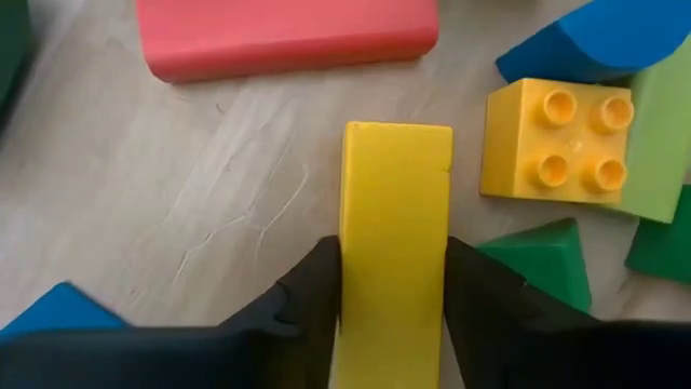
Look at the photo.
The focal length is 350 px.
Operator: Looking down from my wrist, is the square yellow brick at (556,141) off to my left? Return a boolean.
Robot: false
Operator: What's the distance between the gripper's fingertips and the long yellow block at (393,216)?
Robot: My estimate: 2.1 cm.
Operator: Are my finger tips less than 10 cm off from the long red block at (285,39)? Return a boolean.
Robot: true
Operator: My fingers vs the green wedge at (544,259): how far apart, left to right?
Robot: I'd say 4.3 cm right.
